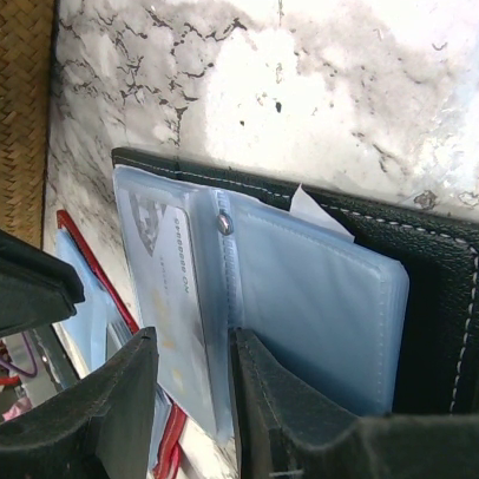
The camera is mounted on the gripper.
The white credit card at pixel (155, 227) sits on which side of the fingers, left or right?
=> left
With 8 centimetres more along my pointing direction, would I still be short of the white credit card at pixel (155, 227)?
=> no
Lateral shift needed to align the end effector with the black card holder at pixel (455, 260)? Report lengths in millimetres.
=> 46 millimetres right
